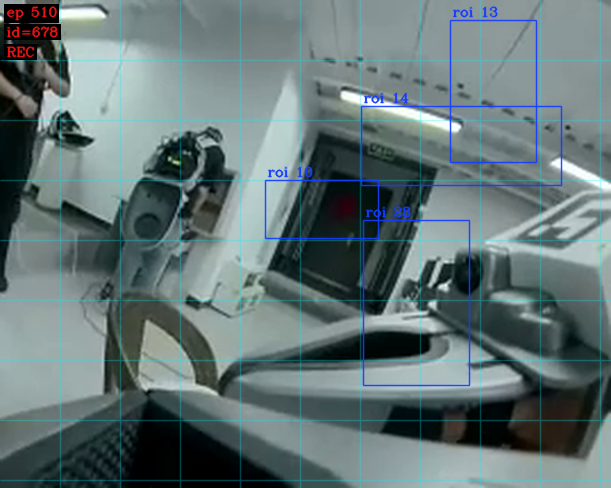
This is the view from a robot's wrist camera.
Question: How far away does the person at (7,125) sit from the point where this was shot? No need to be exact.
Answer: 1.2 m.

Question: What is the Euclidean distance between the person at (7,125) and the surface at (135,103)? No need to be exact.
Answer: 2.2 m.

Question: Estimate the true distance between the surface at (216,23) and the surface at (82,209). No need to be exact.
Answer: 2.5 m.

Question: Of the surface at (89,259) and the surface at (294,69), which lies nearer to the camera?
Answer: The surface at (89,259).

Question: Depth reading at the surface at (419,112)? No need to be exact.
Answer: 3.5 m.

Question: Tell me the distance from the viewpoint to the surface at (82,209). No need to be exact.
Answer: 3.2 m.

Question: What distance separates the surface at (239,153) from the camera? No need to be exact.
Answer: 3.1 m.

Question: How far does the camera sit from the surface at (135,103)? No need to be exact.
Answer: 3.2 m.

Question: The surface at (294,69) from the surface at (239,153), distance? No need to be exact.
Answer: 1.0 m.

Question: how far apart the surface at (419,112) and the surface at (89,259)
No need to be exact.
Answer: 3.5 m.

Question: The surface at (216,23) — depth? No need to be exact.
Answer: 3.1 m.

